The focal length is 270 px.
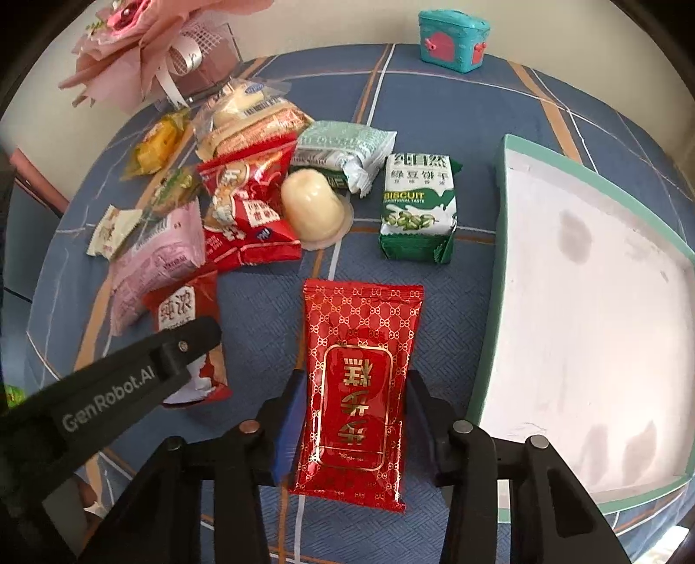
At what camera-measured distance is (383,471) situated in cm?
10.4

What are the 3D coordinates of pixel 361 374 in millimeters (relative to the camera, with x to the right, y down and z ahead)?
(4, 31, 118)

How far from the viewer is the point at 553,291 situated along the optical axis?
0.13 metres

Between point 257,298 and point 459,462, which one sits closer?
point 459,462

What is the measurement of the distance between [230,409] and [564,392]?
0.20 m

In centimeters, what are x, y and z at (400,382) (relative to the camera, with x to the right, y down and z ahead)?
(2.2, 3.5, 11.5)

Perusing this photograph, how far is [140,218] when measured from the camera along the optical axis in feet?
0.66

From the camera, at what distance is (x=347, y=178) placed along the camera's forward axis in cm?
15.2

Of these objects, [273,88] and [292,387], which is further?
[273,88]

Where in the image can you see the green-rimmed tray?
(500,260)

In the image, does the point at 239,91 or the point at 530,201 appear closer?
the point at 530,201

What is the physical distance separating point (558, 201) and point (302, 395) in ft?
0.71

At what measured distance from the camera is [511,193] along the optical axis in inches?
6.09

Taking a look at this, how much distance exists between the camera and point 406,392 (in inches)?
4.23

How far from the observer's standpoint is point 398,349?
0.390 ft

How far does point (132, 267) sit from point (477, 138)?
0.941 feet

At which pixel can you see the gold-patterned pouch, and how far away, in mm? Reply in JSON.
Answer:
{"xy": [359, 391], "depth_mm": 116}

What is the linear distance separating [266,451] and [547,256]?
184 millimetres

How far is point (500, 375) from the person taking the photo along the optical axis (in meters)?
0.12
